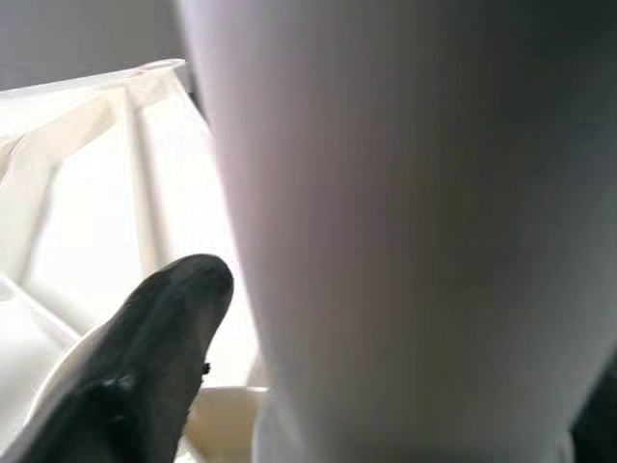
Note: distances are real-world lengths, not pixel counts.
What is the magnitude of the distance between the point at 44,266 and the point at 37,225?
0.225 feet

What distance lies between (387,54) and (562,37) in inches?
0.60

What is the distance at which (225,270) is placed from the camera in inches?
3.59

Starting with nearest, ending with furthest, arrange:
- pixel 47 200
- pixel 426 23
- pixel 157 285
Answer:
pixel 426 23 < pixel 157 285 < pixel 47 200

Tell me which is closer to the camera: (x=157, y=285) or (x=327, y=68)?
(x=327, y=68)

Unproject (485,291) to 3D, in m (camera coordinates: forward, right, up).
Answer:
(0.046, 0.021, -0.008)

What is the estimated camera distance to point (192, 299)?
2.87 inches

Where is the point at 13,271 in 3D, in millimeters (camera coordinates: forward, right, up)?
(243, -185, -29)

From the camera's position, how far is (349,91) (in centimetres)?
3.8

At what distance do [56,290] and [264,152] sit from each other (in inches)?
9.39

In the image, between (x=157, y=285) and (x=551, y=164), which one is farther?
(x=157, y=285)

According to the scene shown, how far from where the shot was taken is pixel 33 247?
270 mm

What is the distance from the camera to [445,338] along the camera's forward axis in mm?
50

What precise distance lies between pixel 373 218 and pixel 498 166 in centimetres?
1.4

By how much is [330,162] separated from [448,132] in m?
0.012

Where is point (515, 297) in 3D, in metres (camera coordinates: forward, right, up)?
(0.047, 0.025, -0.009)

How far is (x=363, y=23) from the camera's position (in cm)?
3.5

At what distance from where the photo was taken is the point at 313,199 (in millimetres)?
45

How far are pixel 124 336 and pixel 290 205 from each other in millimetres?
34

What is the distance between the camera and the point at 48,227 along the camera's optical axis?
29.4cm

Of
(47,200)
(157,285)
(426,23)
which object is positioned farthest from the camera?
(47,200)

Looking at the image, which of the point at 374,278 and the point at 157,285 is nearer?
the point at 374,278

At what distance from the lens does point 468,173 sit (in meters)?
0.039
